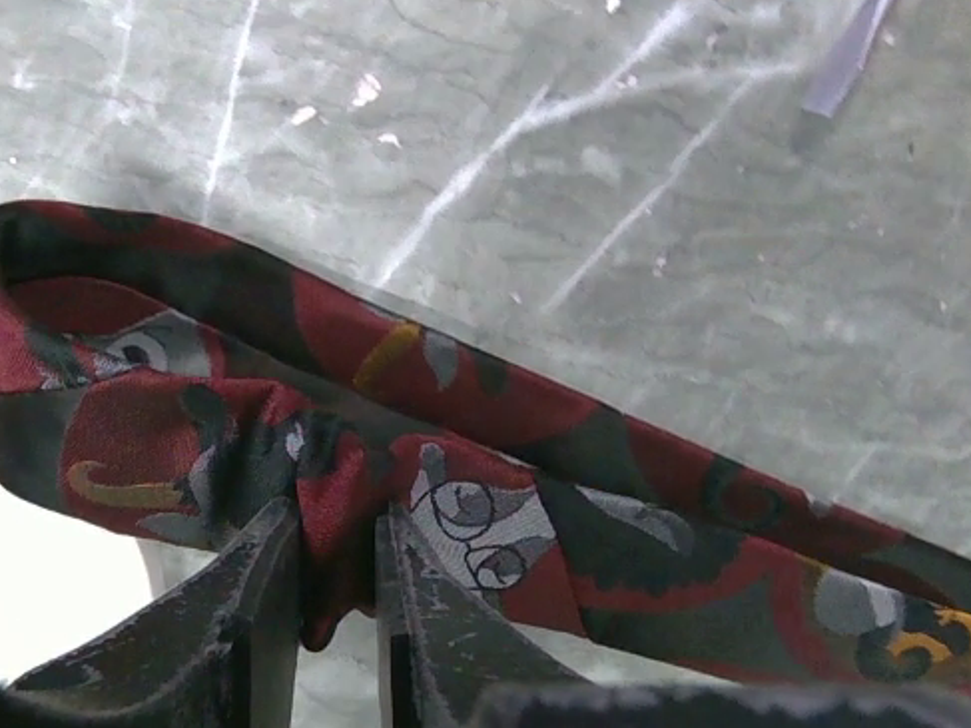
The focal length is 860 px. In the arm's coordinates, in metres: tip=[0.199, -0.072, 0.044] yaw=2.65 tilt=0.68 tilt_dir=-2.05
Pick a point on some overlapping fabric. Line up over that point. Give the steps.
Overlapping fabric: at (178, 383)
Where the gripper would land: (337, 515)
Gap right in the image ≈ -0.026 m
Gap up in the image ≈ 0.023 m
Image right, in the arm's axes = (cos(yaw), sin(yaw)) = (cos(2.65), sin(2.65)) = (-0.882, 0.472)
Image up, in the arm's axes = (-sin(yaw), cos(yaw)) = (-0.472, -0.882)
Move = gap right × image right + gap up × image up = -0.026 × (-0.882, 0.472) + 0.023 × (-0.472, -0.882) = (0.012, -0.033) m
Target = tip + move = (0.199, -0.072) + (0.012, -0.033) = (0.211, -0.105) m
Length of the move = √(0.012² + (-0.033)²) = 0.035 m
Lined up already (within 0.02 m)? 0.035 ≥ 0.02, so no
